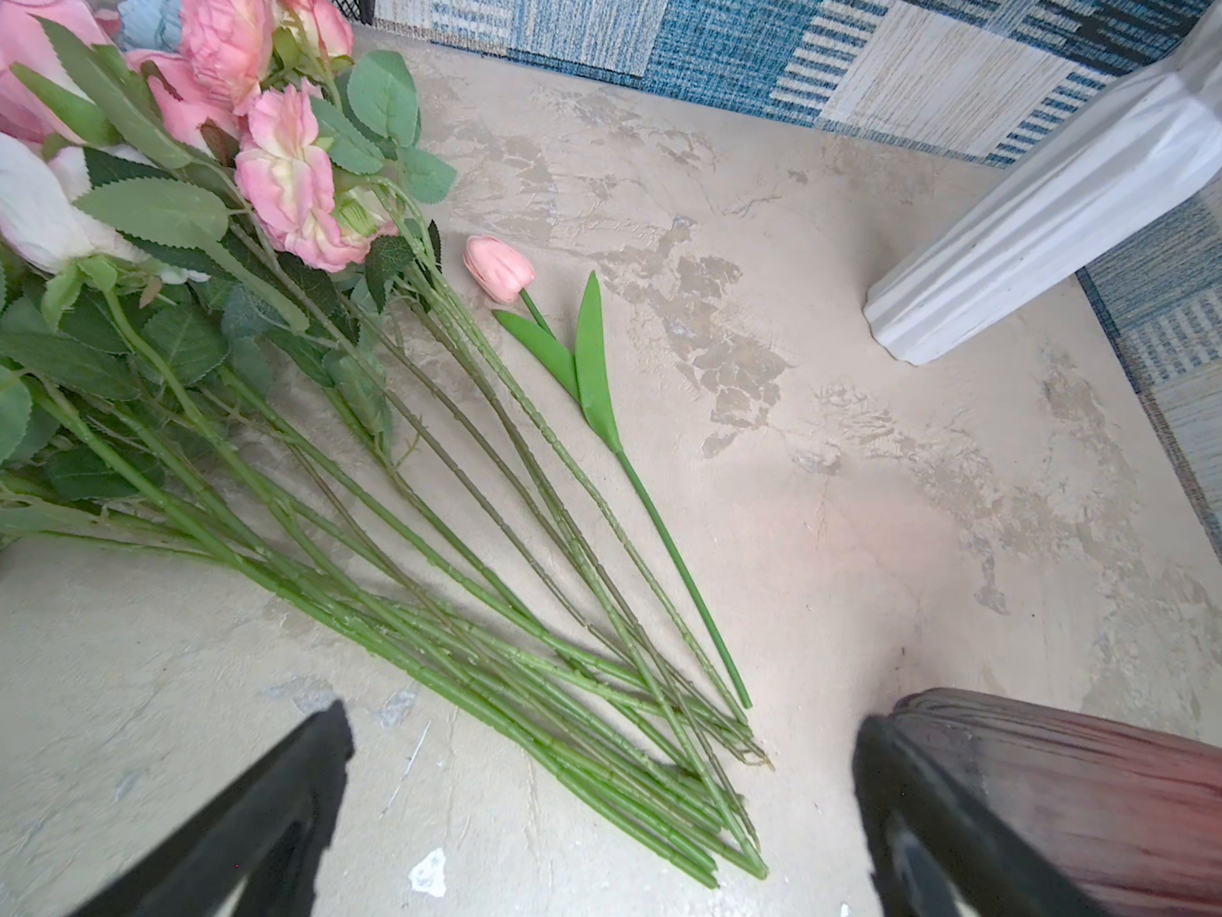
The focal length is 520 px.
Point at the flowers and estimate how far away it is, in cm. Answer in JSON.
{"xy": [287, 183], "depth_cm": 23.6}
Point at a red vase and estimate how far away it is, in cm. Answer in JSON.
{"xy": [1176, 804], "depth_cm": 23.1}
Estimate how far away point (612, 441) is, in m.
0.338
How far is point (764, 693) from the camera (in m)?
0.318
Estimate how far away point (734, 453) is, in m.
0.373
